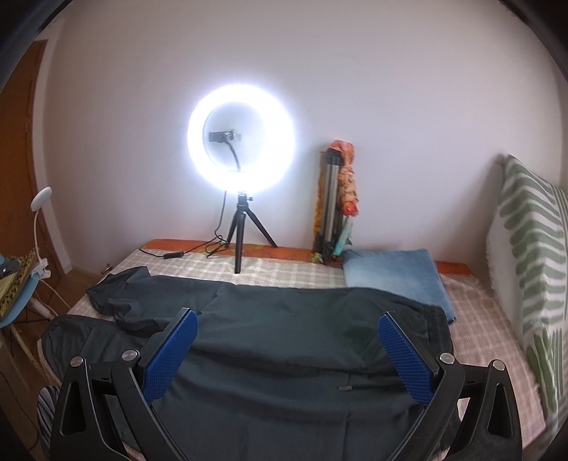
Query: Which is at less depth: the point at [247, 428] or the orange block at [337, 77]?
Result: I don't see an orange block.
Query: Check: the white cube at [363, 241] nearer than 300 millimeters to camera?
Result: I can't find the white cube in this picture.
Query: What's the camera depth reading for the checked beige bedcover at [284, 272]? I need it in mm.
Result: From where the picture was taken, the checked beige bedcover at [284, 272] is about 557 millimeters away.
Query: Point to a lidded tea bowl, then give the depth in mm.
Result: I don't see the lidded tea bowl anywhere in the frame.
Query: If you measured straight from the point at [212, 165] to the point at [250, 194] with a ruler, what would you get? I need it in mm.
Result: distance from the point at [212, 165] to the point at [250, 194] is roughly 147 millimeters
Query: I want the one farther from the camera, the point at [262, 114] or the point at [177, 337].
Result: Between the point at [177, 337] and the point at [262, 114], the one that lies farther from the camera is the point at [262, 114].
